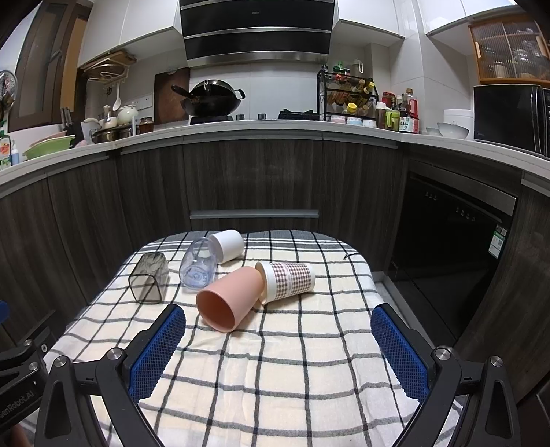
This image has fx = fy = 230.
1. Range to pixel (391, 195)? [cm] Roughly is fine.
The depth is 96 centimetres.
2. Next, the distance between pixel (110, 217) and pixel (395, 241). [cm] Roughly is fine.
About 140 centimetres.
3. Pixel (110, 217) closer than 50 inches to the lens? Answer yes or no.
yes
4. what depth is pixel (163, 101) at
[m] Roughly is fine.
It's roughly 1.26 metres from the lens.
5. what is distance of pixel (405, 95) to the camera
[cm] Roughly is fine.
Around 88 centimetres.
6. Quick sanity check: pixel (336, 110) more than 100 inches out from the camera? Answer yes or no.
no
